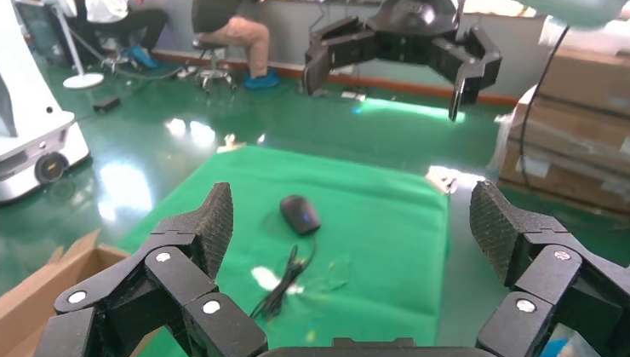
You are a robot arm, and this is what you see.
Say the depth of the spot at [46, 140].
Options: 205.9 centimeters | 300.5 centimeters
205.9 centimeters
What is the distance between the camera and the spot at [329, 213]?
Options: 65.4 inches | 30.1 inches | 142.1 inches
30.1 inches
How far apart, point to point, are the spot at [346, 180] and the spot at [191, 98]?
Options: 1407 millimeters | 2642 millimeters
2642 millimeters
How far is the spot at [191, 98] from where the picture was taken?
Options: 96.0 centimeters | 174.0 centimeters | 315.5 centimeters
315.5 centimeters
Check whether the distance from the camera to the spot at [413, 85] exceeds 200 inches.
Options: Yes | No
No
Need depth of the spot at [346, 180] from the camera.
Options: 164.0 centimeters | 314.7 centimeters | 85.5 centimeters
85.5 centimeters
